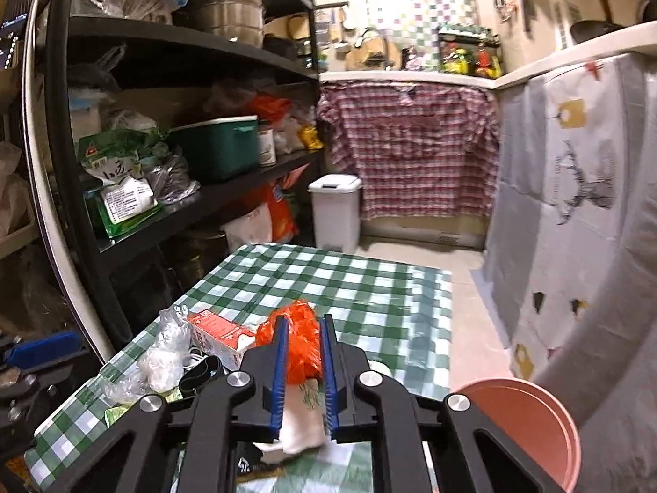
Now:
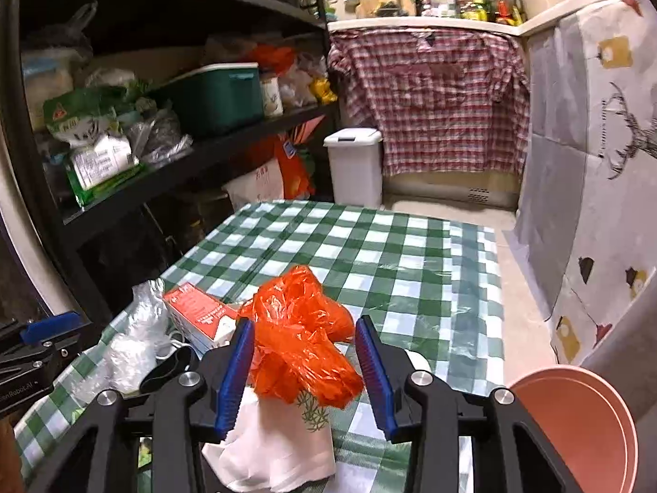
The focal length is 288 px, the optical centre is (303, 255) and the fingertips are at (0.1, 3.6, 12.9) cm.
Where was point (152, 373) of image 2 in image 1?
[186, 376]
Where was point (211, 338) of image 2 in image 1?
[234, 349]
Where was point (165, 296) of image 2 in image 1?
[190, 319]
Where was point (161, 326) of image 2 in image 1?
[187, 341]
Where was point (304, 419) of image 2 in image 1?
[304, 401]
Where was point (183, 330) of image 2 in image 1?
[203, 346]
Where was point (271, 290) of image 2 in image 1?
[281, 315]
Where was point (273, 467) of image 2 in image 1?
[284, 432]
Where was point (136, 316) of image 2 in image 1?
[166, 333]
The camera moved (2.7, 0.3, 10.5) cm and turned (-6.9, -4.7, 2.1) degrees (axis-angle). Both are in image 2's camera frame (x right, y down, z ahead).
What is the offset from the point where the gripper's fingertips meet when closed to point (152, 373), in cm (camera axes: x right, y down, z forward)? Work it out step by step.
In image 1: (186, 376)
Lens distortion: too large to triangulate
Estimated depth ≈ 20.8 cm
Right of the camera ≈ -13.0 cm
Down from the camera ≈ 10.2 cm
Offset = (right, down, depth) - fingertips = (-13.0, 10.2, 20.8) - (0.1, 3.6, 12.9) = (-13.1, 6.6, 7.9) cm
Between the fingers? no
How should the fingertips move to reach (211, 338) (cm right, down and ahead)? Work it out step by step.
In image 1: (234, 349)
Lens distortion: small
With the camera's turn undone = (234, 349) rotated by (6.9, 4.7, -2.1) degrees = (263, 313)
Disparity in x = 263 - 211 = 52 px
Pixels from centre = 263 - 303 = -40 px
Depth = (focal length * move right - pixels from centre * move ahead) / disparity = (288 * 2.7 - (-40) * 10.5) / 52 = (777.6 - (-420)) / 52 = 1197.6 / 52 = 23.0 cm
Right of the camera ≈ -7.9 cm
Down from the camera ≈ 7.1 cm
Offset = (right, down, depth) - fingertips = (-7.9, 7.1, 23.0) - (0.1, 3.6, 12.9) = (-8.0, 3.5, 10.1) cm
Between the fingers? no
